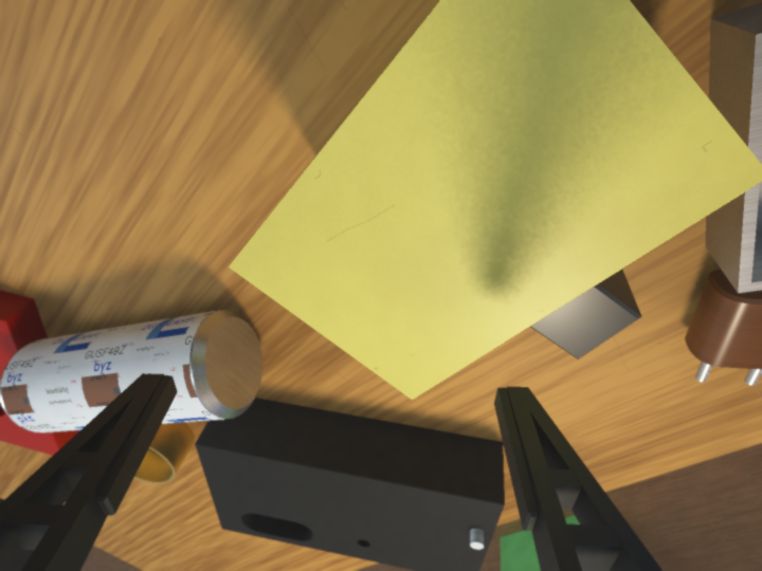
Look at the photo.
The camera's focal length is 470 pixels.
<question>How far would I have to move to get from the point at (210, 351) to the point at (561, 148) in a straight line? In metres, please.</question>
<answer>Around 0.177 m.</answer>
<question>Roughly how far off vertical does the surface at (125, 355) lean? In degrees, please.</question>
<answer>Around 29°.</answer>
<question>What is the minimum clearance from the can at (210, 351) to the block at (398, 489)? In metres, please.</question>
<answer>Around 0.019 m.</answer>
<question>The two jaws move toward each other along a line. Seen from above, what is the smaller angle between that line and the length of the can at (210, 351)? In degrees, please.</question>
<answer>Around 20°.</answer>
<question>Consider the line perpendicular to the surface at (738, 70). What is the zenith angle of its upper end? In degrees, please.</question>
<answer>Around 90°.</answer>
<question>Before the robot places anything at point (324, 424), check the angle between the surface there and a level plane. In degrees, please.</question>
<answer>Around 90°.</answer>
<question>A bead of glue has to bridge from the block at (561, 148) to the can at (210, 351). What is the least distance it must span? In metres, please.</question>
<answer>Around 0.089 m.</answer>
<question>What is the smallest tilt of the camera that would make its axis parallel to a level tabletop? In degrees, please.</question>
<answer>Around 52°.</answer>
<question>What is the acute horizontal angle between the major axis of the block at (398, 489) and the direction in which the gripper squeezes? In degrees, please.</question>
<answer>Around 1°.</answer>
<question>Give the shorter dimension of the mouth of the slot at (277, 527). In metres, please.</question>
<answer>Around 0.024 m.</answer>
